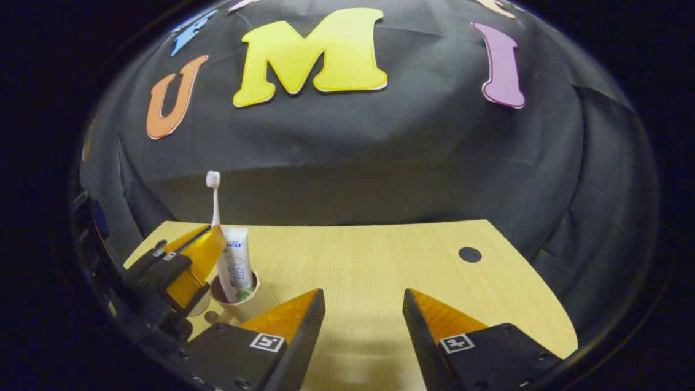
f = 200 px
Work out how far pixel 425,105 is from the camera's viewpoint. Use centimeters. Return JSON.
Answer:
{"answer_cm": 35.6}
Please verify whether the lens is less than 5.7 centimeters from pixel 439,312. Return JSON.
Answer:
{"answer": false}
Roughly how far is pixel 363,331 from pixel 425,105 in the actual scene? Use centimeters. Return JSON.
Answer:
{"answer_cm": 46.9}
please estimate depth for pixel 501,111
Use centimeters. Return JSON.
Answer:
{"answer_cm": 32.7}
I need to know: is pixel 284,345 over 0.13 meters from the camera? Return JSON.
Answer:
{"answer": false}
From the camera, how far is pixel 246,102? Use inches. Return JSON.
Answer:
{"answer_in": 15.4}
